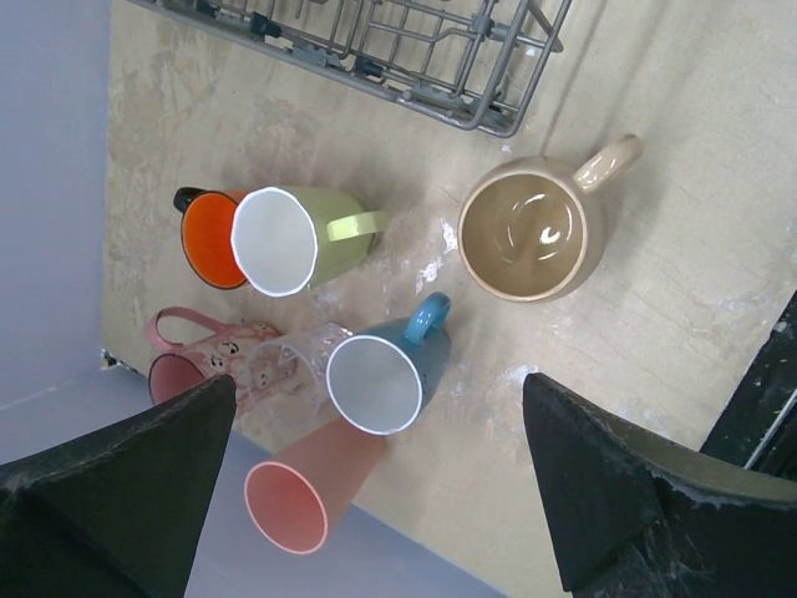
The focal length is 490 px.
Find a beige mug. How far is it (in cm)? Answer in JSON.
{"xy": [532, 236], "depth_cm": 39.2}
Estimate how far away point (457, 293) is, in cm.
43.6
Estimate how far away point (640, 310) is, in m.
0.38
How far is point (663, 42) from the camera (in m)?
0.33
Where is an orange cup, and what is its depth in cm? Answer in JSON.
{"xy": [208, 211], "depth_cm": 44.1}
